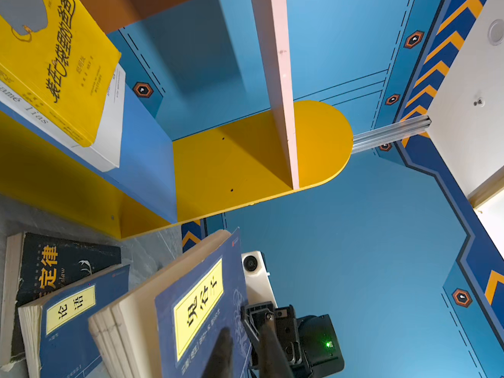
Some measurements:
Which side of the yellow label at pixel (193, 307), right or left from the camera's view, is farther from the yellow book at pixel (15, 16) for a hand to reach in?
Right.
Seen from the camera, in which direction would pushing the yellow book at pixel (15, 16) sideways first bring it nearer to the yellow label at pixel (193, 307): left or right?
Right.
